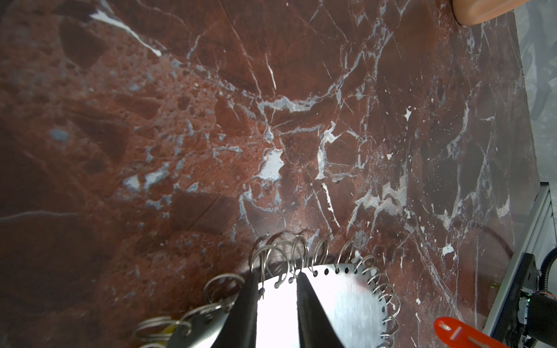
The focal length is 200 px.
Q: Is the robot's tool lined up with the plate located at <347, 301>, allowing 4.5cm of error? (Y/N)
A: N
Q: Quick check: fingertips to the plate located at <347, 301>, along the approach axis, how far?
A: 2.8cm
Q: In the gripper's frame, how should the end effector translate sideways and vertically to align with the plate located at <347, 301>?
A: 5.3cm right and 5.7cm down
